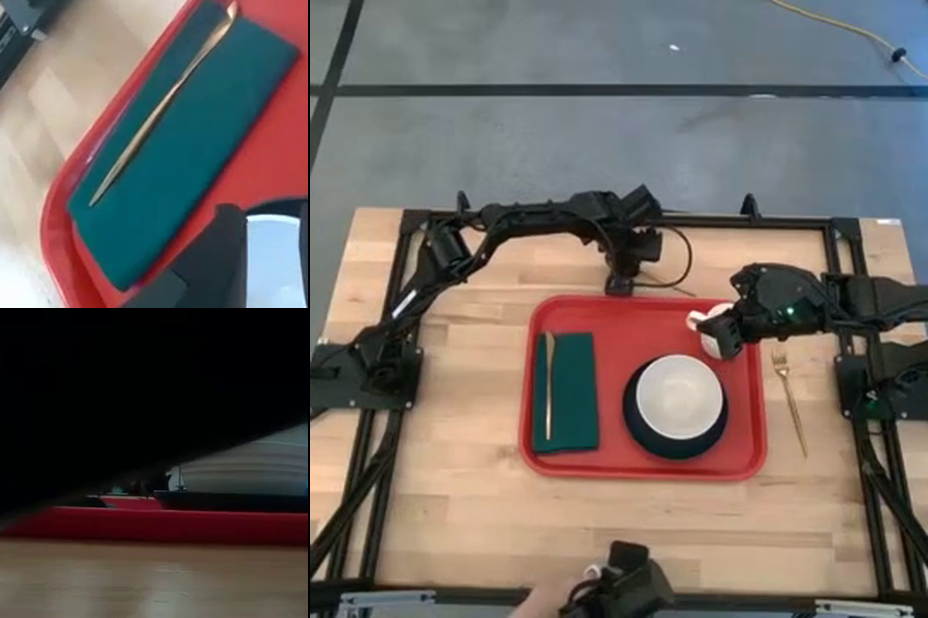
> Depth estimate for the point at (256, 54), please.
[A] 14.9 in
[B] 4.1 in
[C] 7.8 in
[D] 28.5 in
[A] 14.9 in
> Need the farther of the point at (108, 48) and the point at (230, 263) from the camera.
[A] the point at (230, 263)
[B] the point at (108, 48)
[B] the point at (108, 48)
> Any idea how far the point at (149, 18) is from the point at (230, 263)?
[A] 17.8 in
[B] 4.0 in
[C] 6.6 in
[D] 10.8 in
[A] 17.8 in
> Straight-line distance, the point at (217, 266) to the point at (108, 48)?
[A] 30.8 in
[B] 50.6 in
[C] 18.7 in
[C] 18.7 in
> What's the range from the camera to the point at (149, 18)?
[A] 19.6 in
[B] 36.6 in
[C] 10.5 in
[A] 19.6 in
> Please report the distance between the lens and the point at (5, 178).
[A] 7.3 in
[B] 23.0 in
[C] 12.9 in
[B] 23.0 in
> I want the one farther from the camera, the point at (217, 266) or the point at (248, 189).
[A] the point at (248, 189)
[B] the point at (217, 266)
[A] the point at (248, 189)
